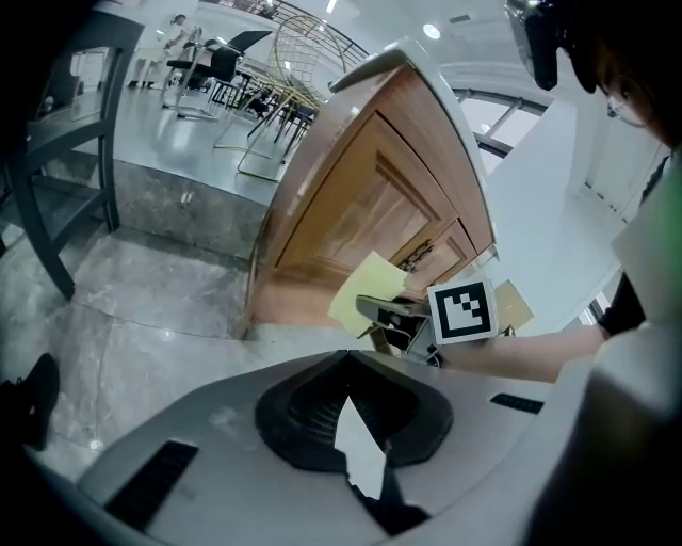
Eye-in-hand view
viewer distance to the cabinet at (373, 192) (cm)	22.3
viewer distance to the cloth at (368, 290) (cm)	25.3
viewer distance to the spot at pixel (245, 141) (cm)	87.1
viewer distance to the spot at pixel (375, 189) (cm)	22.0
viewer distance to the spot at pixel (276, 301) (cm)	52.0
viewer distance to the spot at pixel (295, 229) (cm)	23.1
